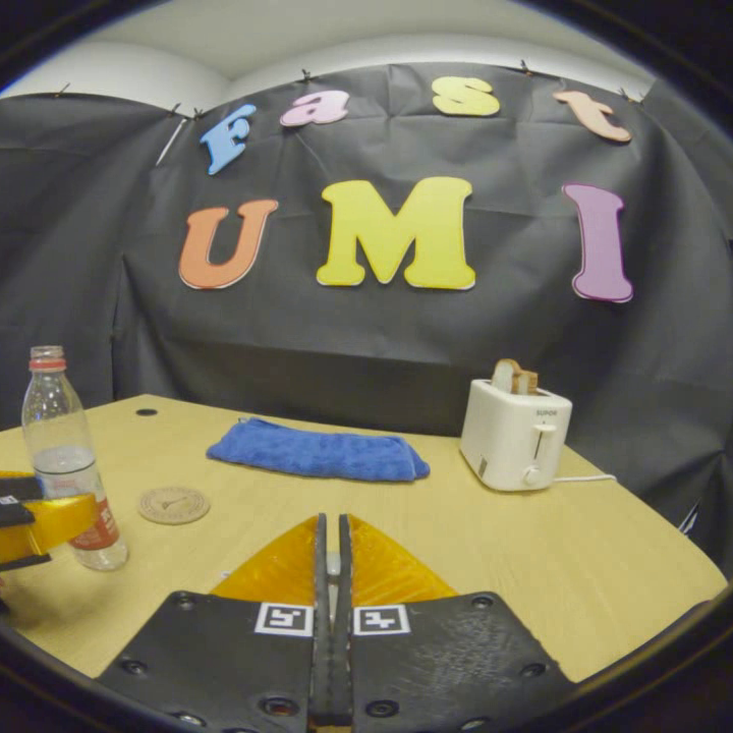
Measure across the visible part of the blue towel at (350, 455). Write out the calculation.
Physical size ~ 35.4 cm
Edge pixels: (222, 439), (428, 465)
Size in pixels = sqrt((428 - 222)**2 + (465 - 439)**2) = 208 px
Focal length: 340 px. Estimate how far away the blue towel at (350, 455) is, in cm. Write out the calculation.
Depth = focal length * physical size / size in pixels = 340 * 35.4 / 208 = 57.9 cm
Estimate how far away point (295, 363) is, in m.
0.825
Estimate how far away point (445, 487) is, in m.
0.476
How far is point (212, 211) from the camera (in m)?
0.896
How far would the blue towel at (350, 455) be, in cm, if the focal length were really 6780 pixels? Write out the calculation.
Depth = focal length * physical size / size in pixels = 6780 * 35.4 / 208 = 1153.9 cm
